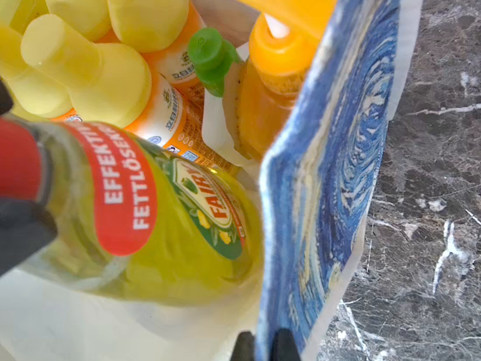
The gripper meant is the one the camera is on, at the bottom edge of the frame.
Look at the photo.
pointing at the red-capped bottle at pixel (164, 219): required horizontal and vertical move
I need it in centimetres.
The offset is 3.5cm to the left and 3.2cm up.
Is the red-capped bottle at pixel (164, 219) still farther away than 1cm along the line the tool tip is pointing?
yes
